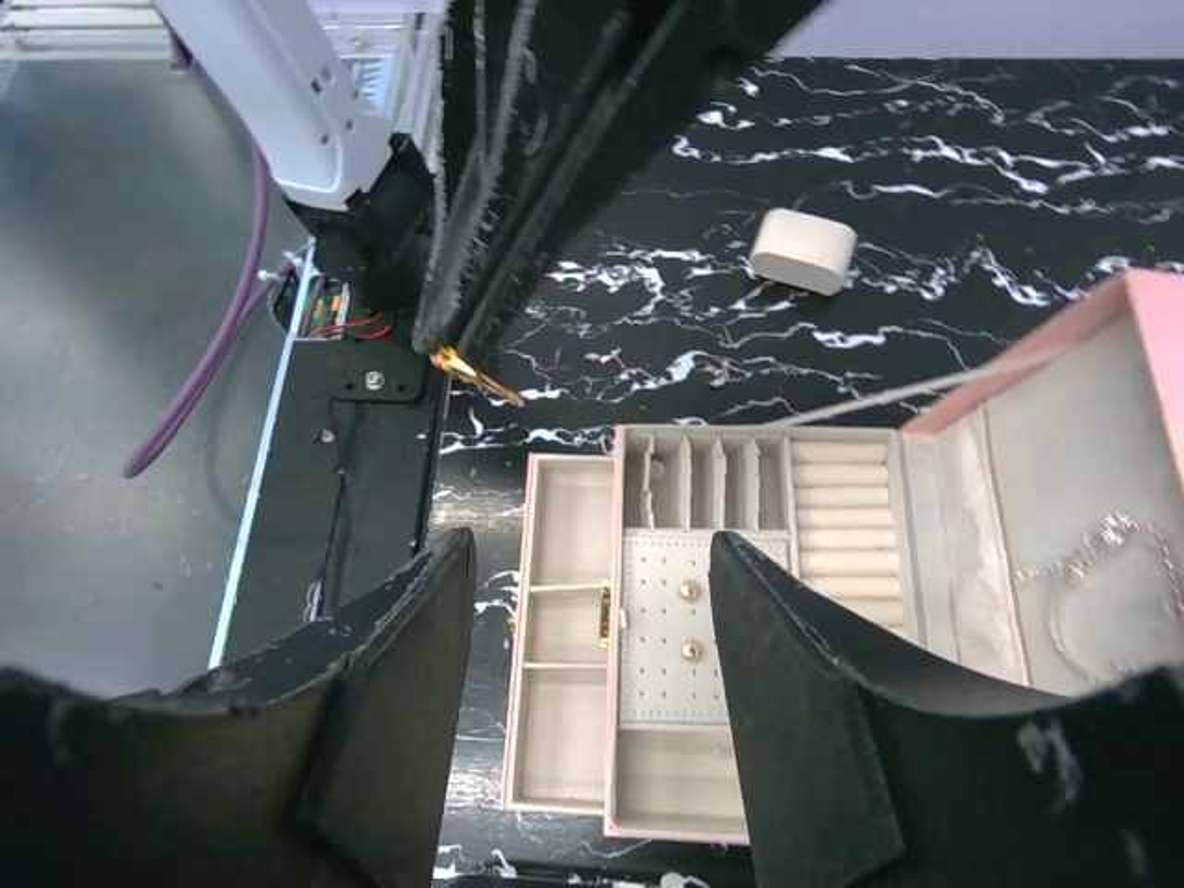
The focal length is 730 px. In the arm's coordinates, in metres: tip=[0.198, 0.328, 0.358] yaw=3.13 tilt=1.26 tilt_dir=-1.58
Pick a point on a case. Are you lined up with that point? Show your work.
Case: pixel (914, 522)
Spot straight below the gripper: (609, 672)
Error right in the picture ~ 0.176 m
Error up in the picture ~ 0.081 m
Picture right, in the arm's axes = (cos(yaw), sin(yaw)) = (cos(3.13), sin(3.13)) = (-1.000, 0.012)
Picture up, in the arm's axes = (-sin(yaw), cos(yaw)) = (-0.012, -1.000)
Move = error right * picture right + error up * picture up = 0.176 * (-1.000, 0.012) + 0.081 * (-0.012, -1.000) = (-0.177, -0.079) m
Goal = tip + move = (0.198, 0.328) + (-0.177, -0.079) = (0.021, 0.249) m
Distance to move = sqrt((-0.177)**2 + (-0.079)**2) = 0.194 m
Lined up (within 0.02 m)? 0.194 >= 0.02, so no
